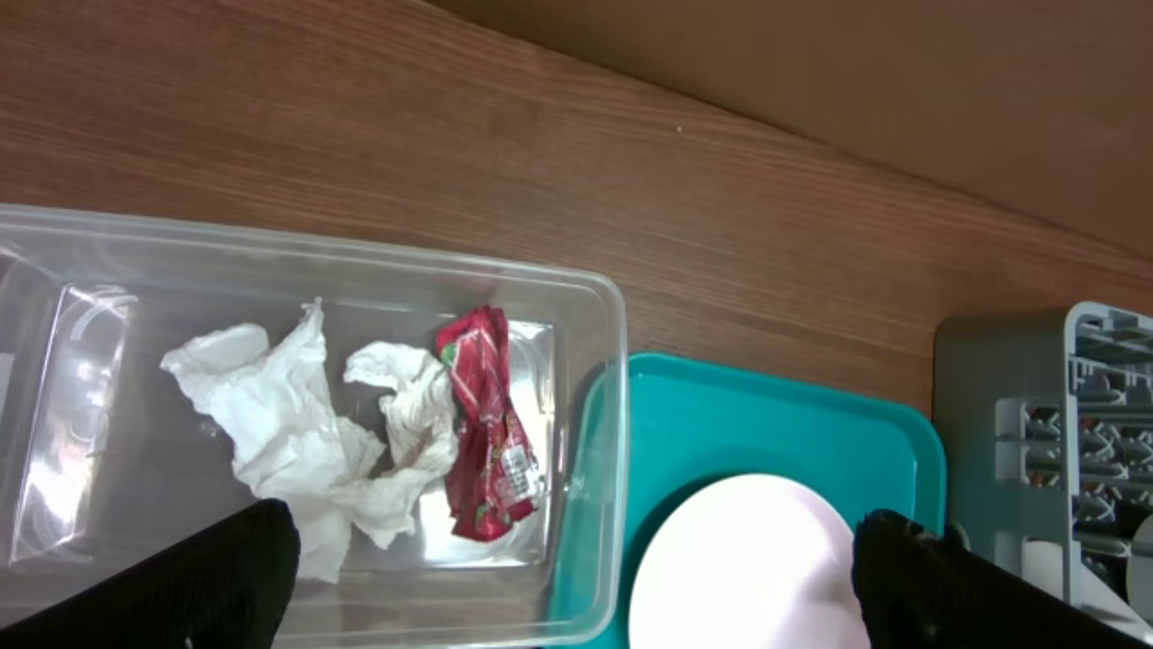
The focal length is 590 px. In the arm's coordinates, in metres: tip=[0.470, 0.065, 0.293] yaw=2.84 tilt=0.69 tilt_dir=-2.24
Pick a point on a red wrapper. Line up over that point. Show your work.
Red wrapper: pixel (483, 424)
Going straight down, the gripper lands at: (451, 458)
Gap right in the image ~ 0.019 m
Gap up in the image ~ 0.020 m
Image right, in the arm's axes = (cos(yaw), sin(yaw)) = (cos(2.84), sin(2.84)) = (-0.955, 0.297)
Image up, in the arm's axes = (-sin(yaw), cos(yaw)) = (-0.297, -0.955)
Move = gap right * image right + gap up * image up = 0.019 * (-0.955, 0.297) + 0.020 * (-0.297, -0.955) = (-0.024, -0.013) m
Goal = tip + move = (0.470, 0.065) + (-0.024, -0.013) = (0.446, 0.052) m
Length of the move = sqrt((-0.024)**2 + (-0.013)**2) = 0.027 m
Lined up before the move (within 0.02 m)? 0.027 >= 0.02, so no
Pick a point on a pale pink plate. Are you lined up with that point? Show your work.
Pale pink plate: pixel (739, 568)
Going straight down, the gripper lands at: (451, 458)
Gap right in the image ~ 0.207 m
Gap up in the image ~ -0.079 m
Image right, in the arm's axes = (cos(yaw), sin(yaw)) = (cos(2.84), sin(2.84)) = (-0.955, 0.297)
Image up, in the arm's axes = (-sin(yaw), cos(yaw)) = (-0.297, -0.955)
Move = gap right * image right + gap up * image up = 0.207 * (-0.955, 0.297) + (-0.079) * (-0.297, -0.955) = (-0.174, 0.137) m
Goal = tip + move = (0.470, 0.065) + (-0.174, 0.137) = (0.296, 0.202) m
Length of the move = sqrt((-0.174)**2 + 0.137**2) = 0.221 m
Lined up (within 0.02 m)? 0.221 >= 0.02, so no
